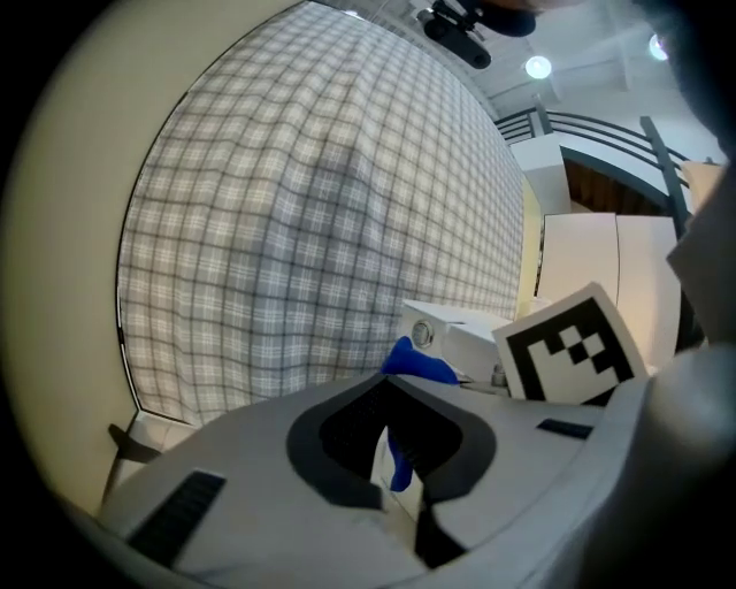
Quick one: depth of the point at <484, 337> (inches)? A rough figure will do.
About 8 inches
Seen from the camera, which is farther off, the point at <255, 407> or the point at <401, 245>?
The point at <401, 245>
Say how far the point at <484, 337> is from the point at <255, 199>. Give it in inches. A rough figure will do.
About 18 inches
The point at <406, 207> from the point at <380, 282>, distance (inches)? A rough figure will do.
About 9 inches
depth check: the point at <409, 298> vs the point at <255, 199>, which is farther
The point at <409, 298>
